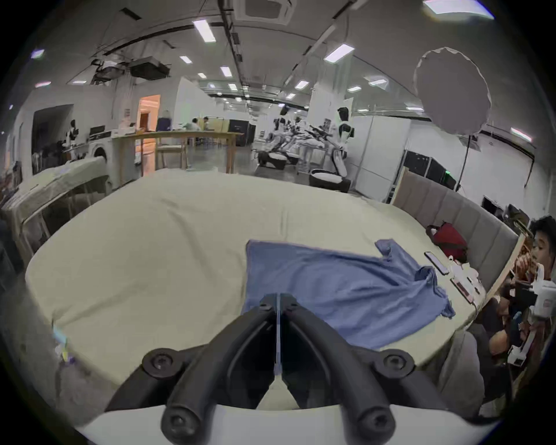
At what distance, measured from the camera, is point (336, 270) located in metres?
0.398

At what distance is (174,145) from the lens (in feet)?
7.905

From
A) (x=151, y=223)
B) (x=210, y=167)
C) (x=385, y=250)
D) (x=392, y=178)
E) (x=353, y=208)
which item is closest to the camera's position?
(x=151, y=223)

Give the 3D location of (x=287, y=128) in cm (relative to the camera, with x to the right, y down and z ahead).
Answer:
(20.8, -224.4, 349.4)

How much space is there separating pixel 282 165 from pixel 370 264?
3687mm

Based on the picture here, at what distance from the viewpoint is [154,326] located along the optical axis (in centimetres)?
19.2

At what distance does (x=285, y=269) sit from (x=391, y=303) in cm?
28.2

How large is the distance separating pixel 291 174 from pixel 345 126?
1.746 metres

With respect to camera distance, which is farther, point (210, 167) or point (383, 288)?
point (210, 167)

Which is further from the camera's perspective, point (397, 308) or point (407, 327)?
point (397, 308)

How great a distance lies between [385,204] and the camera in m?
1.214

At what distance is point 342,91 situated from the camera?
444.1 cm

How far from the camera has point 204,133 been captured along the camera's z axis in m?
1.477

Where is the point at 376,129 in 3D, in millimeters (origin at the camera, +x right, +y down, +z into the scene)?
(2020, -1932, 2631)

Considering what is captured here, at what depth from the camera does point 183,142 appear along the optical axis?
7.600ft

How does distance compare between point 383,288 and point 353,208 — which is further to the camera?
point 353,208

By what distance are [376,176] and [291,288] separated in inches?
129.05

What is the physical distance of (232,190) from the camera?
2.638 feet

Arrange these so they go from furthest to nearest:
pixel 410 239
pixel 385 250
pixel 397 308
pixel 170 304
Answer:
pixel 410 239
pixel 385 250
pixel 397 308
pixel 170 304

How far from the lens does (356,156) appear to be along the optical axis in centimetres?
331.4

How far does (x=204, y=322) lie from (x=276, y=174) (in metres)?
3.442

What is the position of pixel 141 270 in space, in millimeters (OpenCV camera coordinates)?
(-312, 108, 280)

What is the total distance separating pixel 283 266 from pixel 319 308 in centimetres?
13.6
